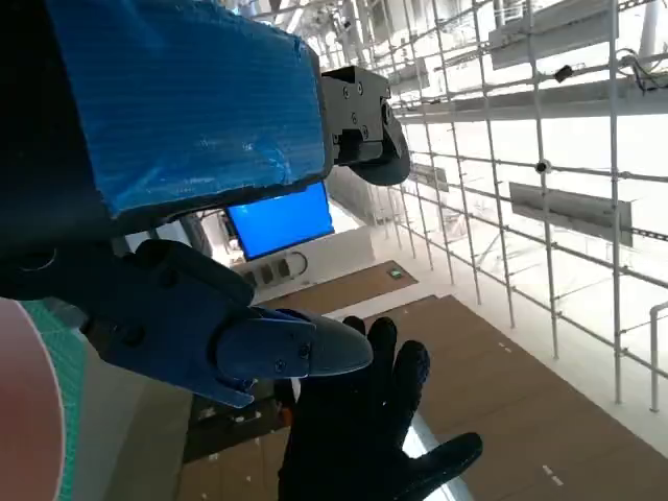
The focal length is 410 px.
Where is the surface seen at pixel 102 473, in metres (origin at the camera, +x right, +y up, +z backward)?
(-0.929, -0.890, -1.636)

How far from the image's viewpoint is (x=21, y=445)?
0.28 metres

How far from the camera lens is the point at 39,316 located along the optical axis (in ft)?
1.53

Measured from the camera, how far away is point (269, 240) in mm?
1439

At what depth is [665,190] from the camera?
2085 mm

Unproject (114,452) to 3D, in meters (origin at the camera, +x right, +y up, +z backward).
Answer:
(-0.955, -0.871, -1.771)

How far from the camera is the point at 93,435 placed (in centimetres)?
165.3

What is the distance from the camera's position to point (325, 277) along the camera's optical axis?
4.79m

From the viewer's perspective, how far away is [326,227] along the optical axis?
1.46 m

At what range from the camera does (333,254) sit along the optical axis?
15.798 feet

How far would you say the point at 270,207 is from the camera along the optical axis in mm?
1392
